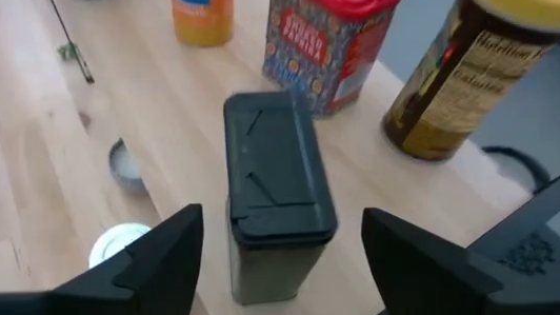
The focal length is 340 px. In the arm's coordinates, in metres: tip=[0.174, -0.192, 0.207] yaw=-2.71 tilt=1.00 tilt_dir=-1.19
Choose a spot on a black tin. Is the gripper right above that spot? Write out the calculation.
Black tin: pixel (276, 191)
Going straight down, the gripper lands at: (285, 220)
Error right in the image ≈ -0.004 m
Error up in the image ≈ 0.003 m
Image right, in the arm's axes = (cos(yaw), sin(yaw)) = (cos(-2.71), sin(-2.71)) = (-0.908, -0.418)
Image up, in the arm's axes = (-sin(yaw), cos(yaw)) = (0.418, -0.908)
Move = error right · image right + error up · image up = -0.004 · (-0.908, -0.418) + 0.003 · (0.418, -0.908) = (0.005, -0.001) m
Goal = tip + move = (0.174, -0.192) + (0.005, -0.001) = (0.179, -0.193) m
Length of the move = √(0.005² + (-0.001)²) = 0.005 m
Lined up (within 0.02 m)? 0.005 < 0.02, so yes
